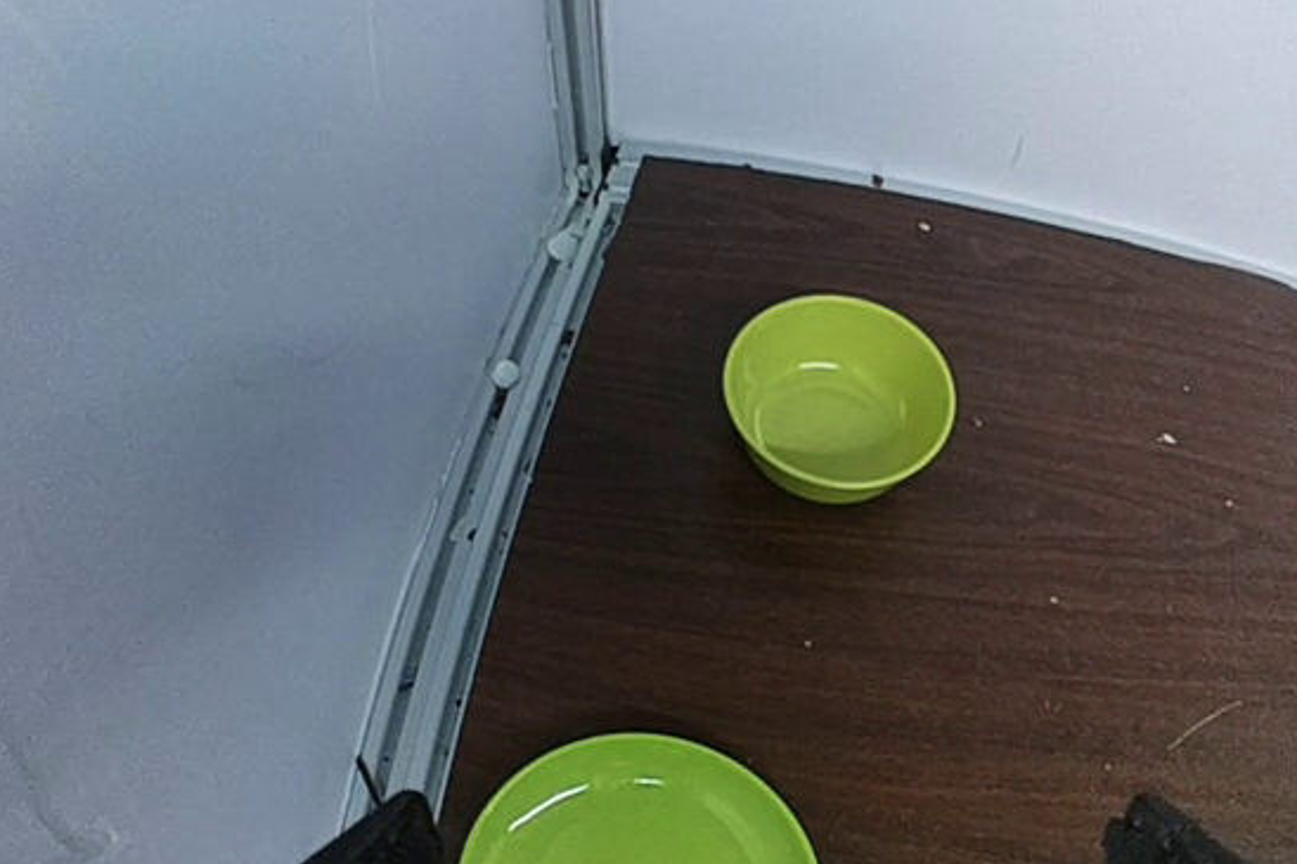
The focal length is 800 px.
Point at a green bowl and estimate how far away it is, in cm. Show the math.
Pixel: (839, 389)
Edge pixels: (747, 443), (932, 343)
Apparent size = √((932 − 747)² + (443 − 343)²) = 210 px
True size ≈ 10.8 cm
Depth = focal length × true size / apparent size = 800 × 10.8 / 210 = 41.1 cm
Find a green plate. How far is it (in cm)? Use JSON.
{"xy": [635, 858], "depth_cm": 30.0}
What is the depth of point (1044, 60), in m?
0.464
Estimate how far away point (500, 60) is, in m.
0.405
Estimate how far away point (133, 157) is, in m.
0.163
